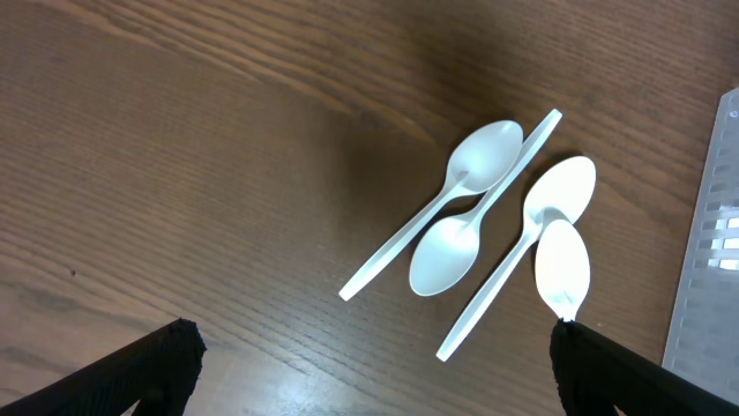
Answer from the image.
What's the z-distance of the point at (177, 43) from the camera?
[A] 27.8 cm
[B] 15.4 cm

[A]

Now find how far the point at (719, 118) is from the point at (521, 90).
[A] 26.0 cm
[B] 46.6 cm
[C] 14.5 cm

[C]

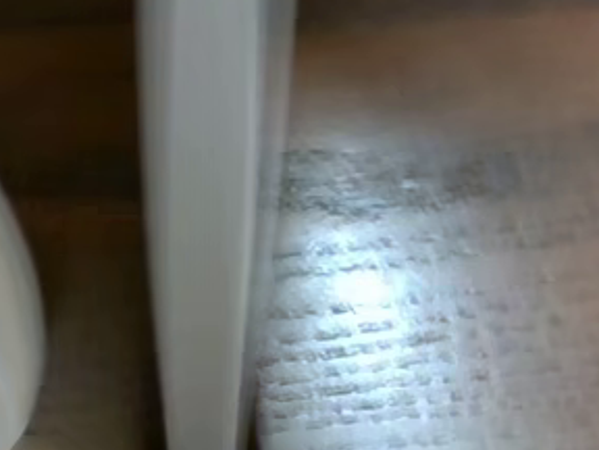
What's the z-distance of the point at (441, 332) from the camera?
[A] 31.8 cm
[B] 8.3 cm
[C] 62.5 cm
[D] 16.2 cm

[B]

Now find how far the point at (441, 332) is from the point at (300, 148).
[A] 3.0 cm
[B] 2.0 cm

[A]

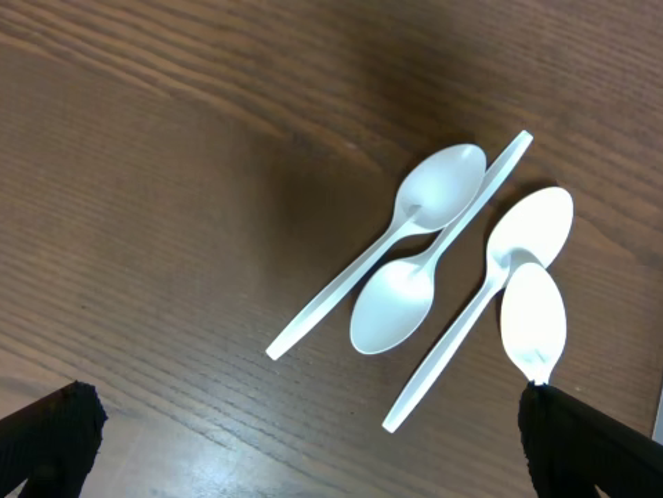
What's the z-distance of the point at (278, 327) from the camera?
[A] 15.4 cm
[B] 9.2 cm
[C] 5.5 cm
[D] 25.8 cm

[D]

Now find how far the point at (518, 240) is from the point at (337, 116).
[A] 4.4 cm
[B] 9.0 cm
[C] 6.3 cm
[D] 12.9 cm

[D]

